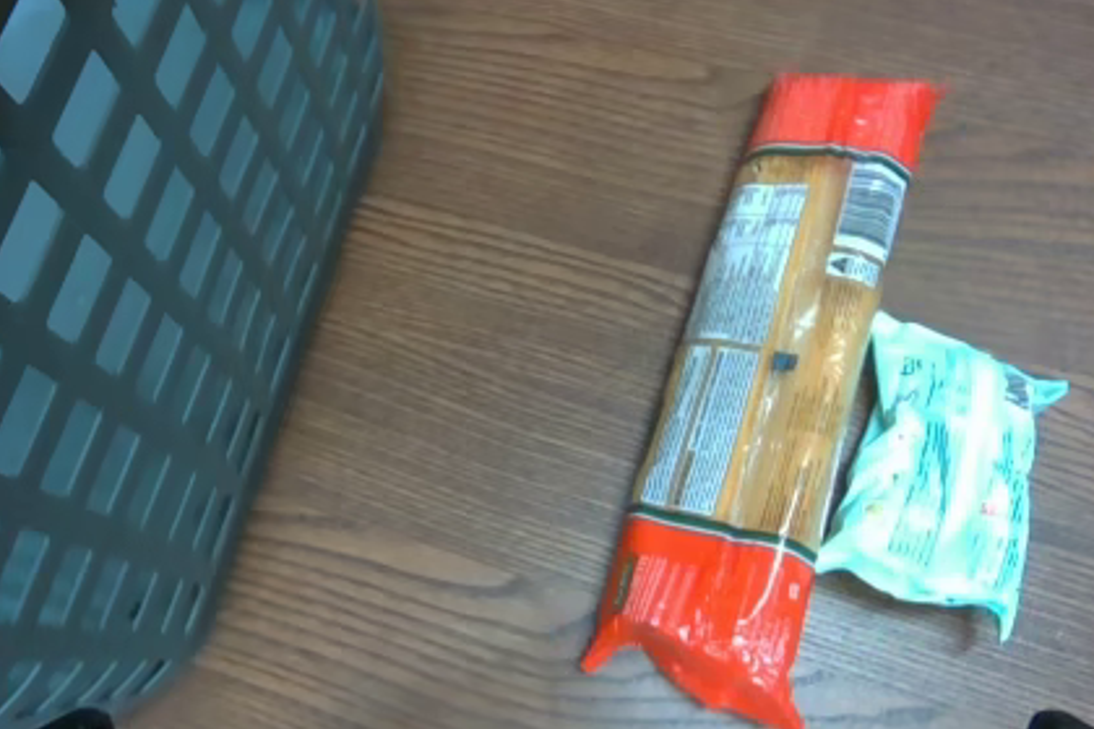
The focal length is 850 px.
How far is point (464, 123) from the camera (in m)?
0.44
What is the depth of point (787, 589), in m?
0.33
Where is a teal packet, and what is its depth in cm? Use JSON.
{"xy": [928, 535], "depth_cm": 33.4}
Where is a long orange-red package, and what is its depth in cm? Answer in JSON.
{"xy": [720, 540], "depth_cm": 33.2}
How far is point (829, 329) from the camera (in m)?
0.35
